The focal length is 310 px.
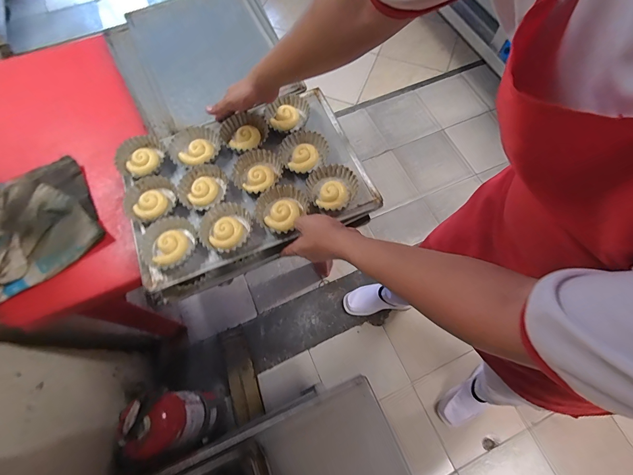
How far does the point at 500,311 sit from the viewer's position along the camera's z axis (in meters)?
0.271

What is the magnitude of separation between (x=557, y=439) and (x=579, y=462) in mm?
88

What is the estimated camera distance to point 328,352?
1187 mm

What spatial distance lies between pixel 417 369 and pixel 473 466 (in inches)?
13.99

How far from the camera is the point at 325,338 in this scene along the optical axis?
1.218 metres

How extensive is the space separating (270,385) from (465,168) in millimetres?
1309

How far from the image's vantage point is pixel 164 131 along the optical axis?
75.9 centimetres

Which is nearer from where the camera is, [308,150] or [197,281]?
[197,281]

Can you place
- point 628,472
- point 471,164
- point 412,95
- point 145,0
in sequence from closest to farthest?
1. point 628,472
2. point 471,164
3. point 412,95
4. point 145,0

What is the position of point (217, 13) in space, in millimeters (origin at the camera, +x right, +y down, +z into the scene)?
(-276, -623, 875)

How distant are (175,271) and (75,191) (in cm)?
35.1

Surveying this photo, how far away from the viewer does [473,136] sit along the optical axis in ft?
5.284

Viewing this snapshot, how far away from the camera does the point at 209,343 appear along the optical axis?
4.193 ft

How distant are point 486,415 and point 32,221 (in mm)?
1509

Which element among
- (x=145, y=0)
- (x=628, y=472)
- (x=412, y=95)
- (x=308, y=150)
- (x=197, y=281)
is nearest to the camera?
(x=197, y=281)

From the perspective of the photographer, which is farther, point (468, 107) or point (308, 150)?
point (468, 107)

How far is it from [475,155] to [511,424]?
117.2 centimetres

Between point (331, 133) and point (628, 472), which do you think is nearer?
point (331, 133)

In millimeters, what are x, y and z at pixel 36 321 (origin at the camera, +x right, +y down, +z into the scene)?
(-535, 160, 601)

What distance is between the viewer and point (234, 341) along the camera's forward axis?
3.787 feet

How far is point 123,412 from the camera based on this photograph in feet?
2.334

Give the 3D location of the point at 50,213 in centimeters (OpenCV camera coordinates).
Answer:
(-55.8, -5.0, 65.9)

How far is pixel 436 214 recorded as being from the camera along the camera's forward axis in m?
1.443
